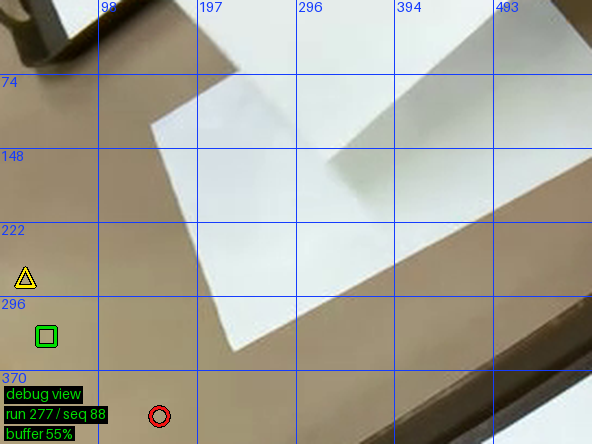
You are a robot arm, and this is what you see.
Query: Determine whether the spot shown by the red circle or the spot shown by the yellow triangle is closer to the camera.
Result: spot shown by the red circle
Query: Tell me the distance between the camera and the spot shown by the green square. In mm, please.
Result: 555
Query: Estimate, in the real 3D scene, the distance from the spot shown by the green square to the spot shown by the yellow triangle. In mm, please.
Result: 60
